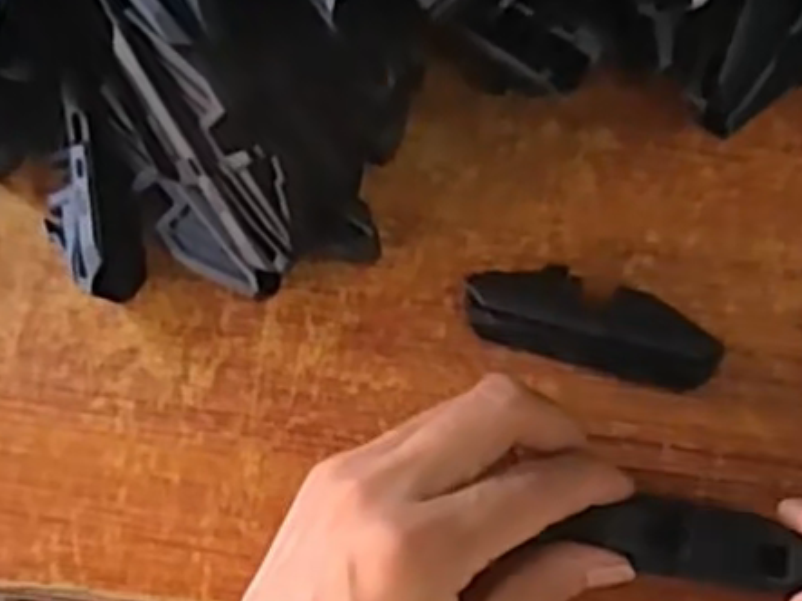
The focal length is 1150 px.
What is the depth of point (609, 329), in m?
0.324
